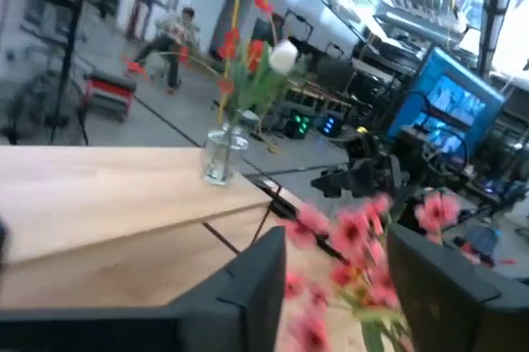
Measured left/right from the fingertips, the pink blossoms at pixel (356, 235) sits 24 mm right.
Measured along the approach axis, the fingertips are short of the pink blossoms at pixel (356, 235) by 90 mm.
